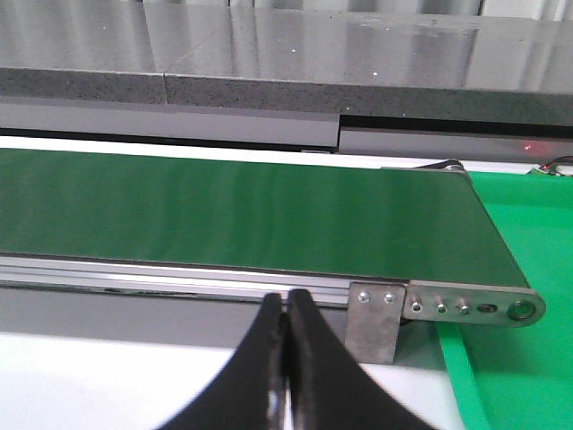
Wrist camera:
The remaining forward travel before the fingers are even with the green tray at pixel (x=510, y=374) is fourteen centimetres.
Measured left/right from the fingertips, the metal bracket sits five centimetres right.
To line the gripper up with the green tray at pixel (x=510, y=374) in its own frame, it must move fourteen centimetres down.
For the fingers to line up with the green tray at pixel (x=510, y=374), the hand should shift fifteen centimetres right.
